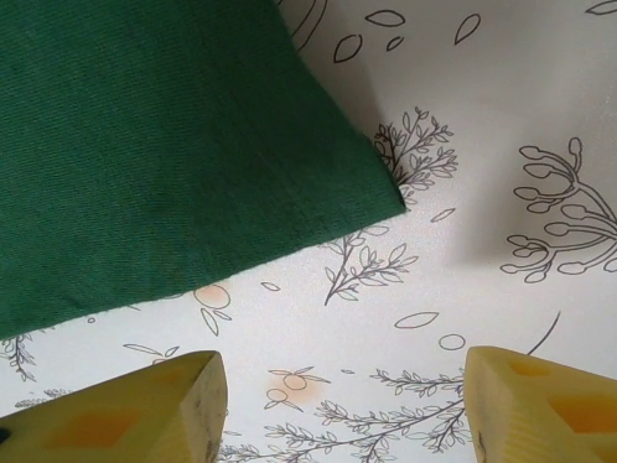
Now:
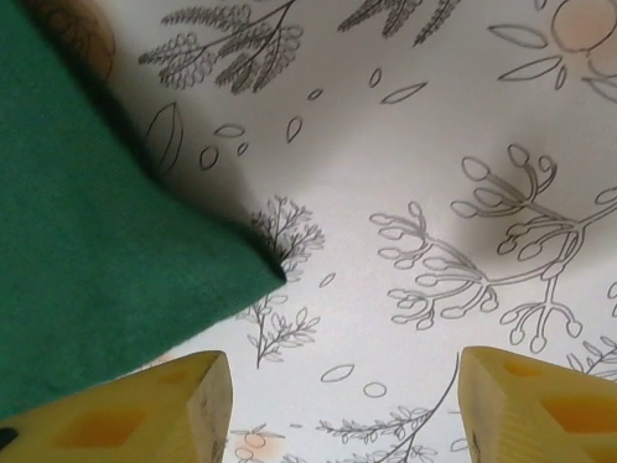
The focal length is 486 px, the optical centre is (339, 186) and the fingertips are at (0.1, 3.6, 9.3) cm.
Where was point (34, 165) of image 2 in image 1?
[118, 22]
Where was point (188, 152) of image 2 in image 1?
[324, 38]
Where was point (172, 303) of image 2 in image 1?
[258, 219]
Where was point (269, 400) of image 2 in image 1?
[326, 341]
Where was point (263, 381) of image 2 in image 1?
[326, 320]
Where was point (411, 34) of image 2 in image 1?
out of view
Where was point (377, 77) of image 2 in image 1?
out of view
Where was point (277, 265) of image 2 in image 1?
[397, 189]
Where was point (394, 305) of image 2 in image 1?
[509, 252]
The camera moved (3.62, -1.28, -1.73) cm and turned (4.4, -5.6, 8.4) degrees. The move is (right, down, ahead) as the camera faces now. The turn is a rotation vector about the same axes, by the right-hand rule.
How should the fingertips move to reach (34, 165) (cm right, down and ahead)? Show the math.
In image 1: (118, 22)
Lens distortion: small
Without the rotation = (118, 22) rotated by (-4.4, 5.6, -8.4) degrees = (159, 96)
Disparity in x = 159 - 34 = 125 px
Pixels from centre = 159 - 339 = -180 px
Depth = (focal length * move right - pixels from centre * move ahead) / disparity = (486 * 3.62 - (-180) * (-1.73)) / 125 = (1759.32 - 311.4) / 125 = 1447.92 / 125 = 11.6 cm
Right of the camera = (x - centre x) * depth / focal length = (34 - 339) * 11.6 / 486 = -7.3 cm
Down from the camera = (y - centre y) * depth / focal length = (165 - 186) * 11.6 / 486 = -0.5 cm
From the fingertips = (right, down, depth) - fingertips = (-7.3, -0.5, 11.6) - (0.1, 3.6, 9.3) = (-7.4, -4.1, 2.3) cm
If I closed now, would that point be between the fingertips? no
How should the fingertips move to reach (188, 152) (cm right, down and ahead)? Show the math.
In image 1: (324, 38)
Lens distortion: small
Without the rotation = (324, 38) rotated by (-4.4, 5.6, -8.4) degrees = (353, 78)
Disparity in x = 353 - 188 = 165 px
Pixels from centre = 353 - 339 = 14 px
Depth = (focal length * move right - pixels from centre * move ahead) / disparity = (486 * 3.62 - 14 * (-1.73)) / 165 = (1759.32 - (-24.22)) / 165 = 1783.54 / 165 = 10.8 cm
Right of the camera = (x - centre x) * depth / focal length = (188 - 339) * 10.8 / 486 = -3.4 cm
Down from the camera = (y - centre y) * depth / focal length = (152 - 186) * 10.8 / 486 = -0.8 cm
From the fingertips = (right, down, depth) - fingertips = (-3.4, -0.8, 10.8) - (0.1, 3.6, 9.3) = (-3.5, -4.4, 1.5) cm
If I closed now, would that point be between the fingertips? no
